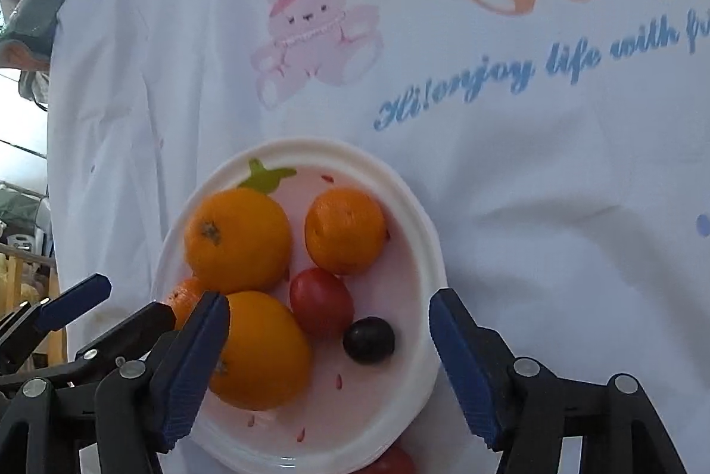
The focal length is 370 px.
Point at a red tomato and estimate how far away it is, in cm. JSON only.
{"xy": [321, 304], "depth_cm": 17.4}
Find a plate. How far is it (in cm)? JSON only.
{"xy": [355, 409], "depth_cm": 16.6}
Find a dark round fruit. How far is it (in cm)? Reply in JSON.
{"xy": [368, 339], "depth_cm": 16.5}
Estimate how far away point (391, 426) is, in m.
0.138
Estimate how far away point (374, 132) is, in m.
0.209
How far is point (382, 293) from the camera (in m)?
0.181
